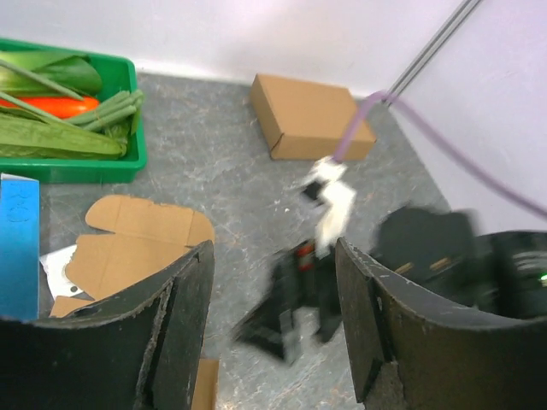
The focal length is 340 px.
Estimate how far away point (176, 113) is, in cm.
66.0
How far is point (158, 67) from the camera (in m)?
0.707
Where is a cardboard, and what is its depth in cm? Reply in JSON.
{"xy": [150, 235], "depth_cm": 50.2}
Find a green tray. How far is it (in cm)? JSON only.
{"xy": [116, 70], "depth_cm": 59.1}
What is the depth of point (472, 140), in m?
0.858
